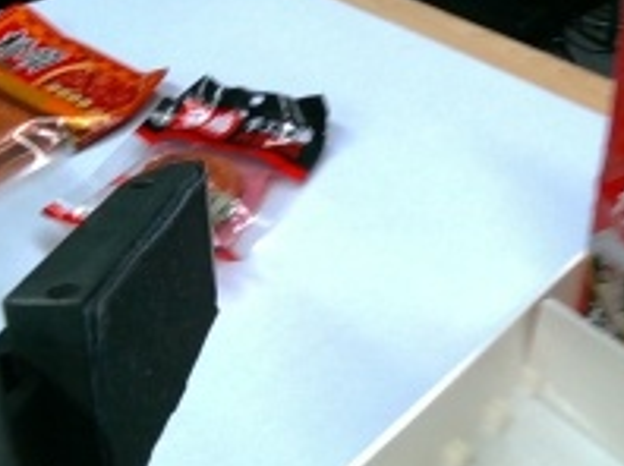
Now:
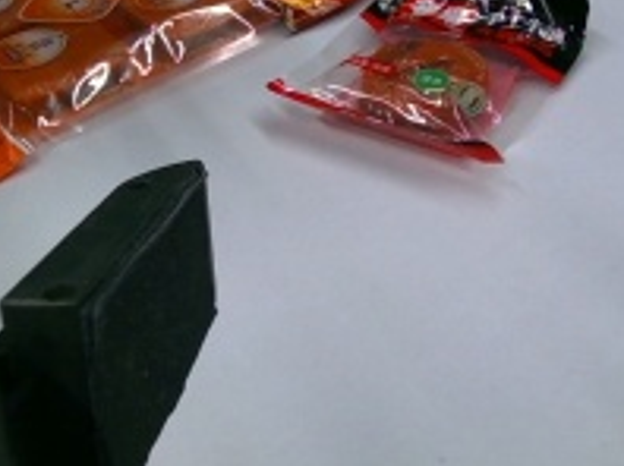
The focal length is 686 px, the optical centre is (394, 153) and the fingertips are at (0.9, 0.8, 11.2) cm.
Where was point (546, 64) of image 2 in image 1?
[293, 164]
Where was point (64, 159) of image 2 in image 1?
out of view
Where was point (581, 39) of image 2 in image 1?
[322, 139]
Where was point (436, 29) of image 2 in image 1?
[202, 140]
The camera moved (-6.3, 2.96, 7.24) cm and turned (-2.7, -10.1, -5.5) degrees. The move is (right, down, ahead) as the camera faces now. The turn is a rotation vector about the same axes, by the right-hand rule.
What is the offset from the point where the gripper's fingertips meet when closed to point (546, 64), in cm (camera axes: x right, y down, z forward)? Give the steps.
Match in image 1: (293, 164)
Lens distortion: small
Corrected for the turn = (293, 164) rotated by (2.7, 10.1, 5.5) degrees = (415, 128)
Parallax in x = 415 - 546 = -131 px
Pixels from centre = 415 - 394 = 21 px
Depth = (focal length × move right - pixels from centre × move ahead) / parallax = (686 × (-6.3) - 21 × 7.24) / (-131) = (-4321.8 - 152.04) / (-131) = -4473.84 / (-131) = 34.2 cm
Right of the camera = (x - centre x) × depth / focal length = (546 - 394) × 34.2 / 686 = 7.6 cm
Down from the camera = (y - centre y) × depth / focal length = (64 - 153) × 34.2 / 686 = -4.4 cm
From the fingertips = (right, down, depth) - fingertips = (7.6, -4.4, 34.2) - (0.9, 0.8, 11.2) = (6.7, -5.2, 23.0) cm
Would the fingertips close on that exact spot? no
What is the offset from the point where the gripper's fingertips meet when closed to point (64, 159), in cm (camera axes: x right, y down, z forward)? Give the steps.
Match in image 1: out of view, so can't triangulate
Estimated depth ≈ 31.1 cm
Right of the camera ≈ -15.1 cm
Down from the camera ≈ 0.2 cm
From the fingertips = (right, down, depth) - fingertips = (-15.1, 0.2, 31.1) - (0.9, 0.8, 11.2) = (-16.0, -0.6, 19.9) cm
Would the fingertips close on that exact spot? no
